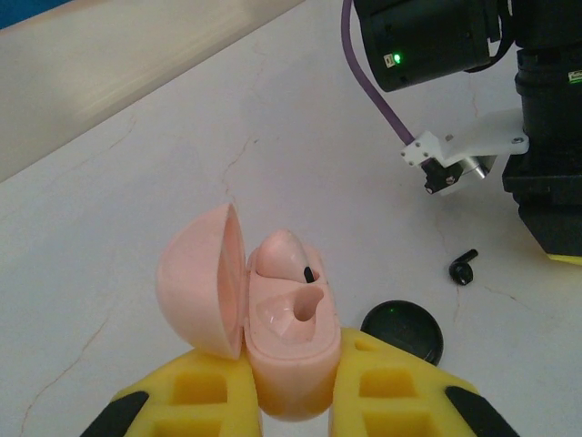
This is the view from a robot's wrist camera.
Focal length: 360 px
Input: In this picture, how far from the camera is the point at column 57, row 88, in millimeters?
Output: 458 millimeters.
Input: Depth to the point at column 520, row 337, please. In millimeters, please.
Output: 221 millimeters.
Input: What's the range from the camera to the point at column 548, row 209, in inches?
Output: 8.3 inches.
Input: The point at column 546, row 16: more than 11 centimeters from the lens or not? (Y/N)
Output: Y.
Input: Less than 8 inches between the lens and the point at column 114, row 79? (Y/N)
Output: N.
